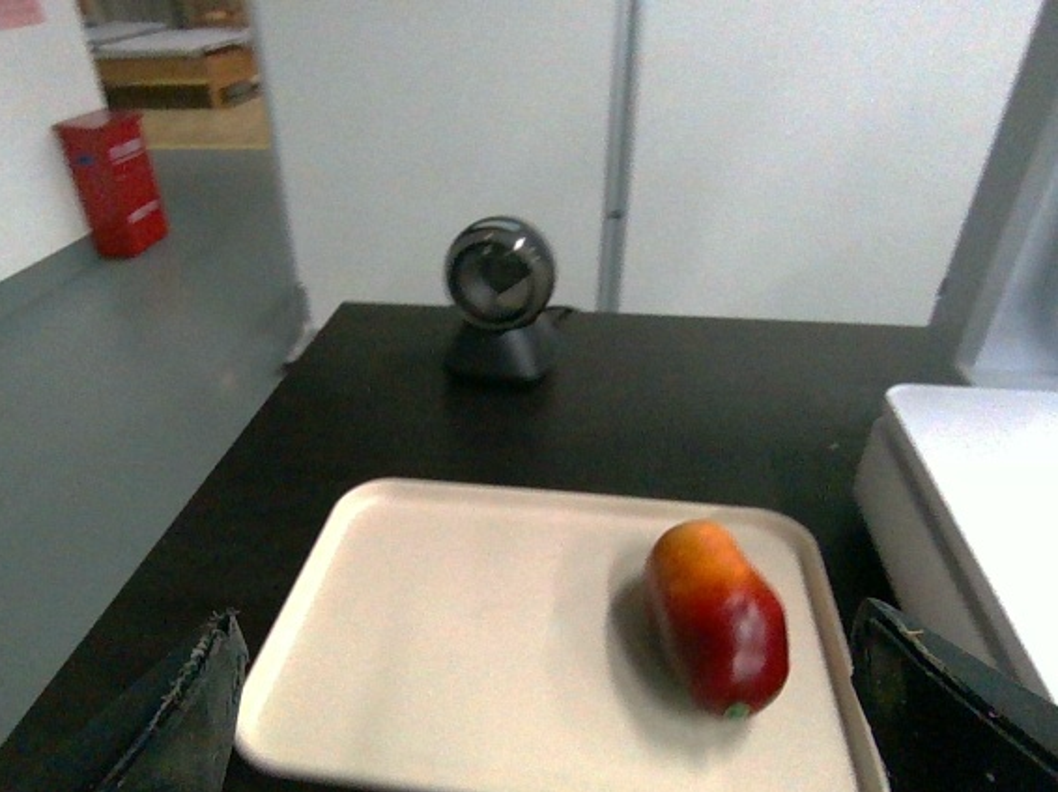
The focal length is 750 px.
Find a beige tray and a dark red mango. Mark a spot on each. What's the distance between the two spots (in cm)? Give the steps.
Beige tray: pixel (460, 654), depth ~ 41.0 cm
Dark red mango: pixel (720, 613), depth ~ 35.3 cm
Offset across the image ~ 12.8 cm
Depth offset = 41.0 - 35.3 = 5.7 cm
Total distance = sqrt(offset across the image**2 + depth offset**2) = sqrt(12.8**2 + 5.7**2) = 14.0 cm
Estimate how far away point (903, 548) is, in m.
0.402
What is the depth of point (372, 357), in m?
0.695
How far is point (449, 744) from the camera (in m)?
0.365
